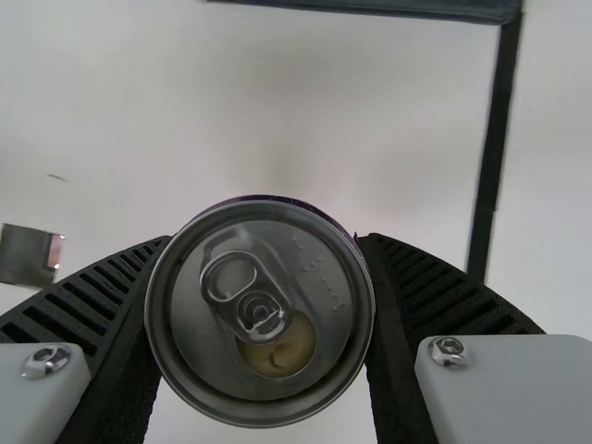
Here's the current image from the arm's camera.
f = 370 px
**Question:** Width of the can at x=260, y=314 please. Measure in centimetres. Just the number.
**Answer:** 5.4

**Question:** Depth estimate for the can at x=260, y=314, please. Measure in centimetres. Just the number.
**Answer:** 8.4

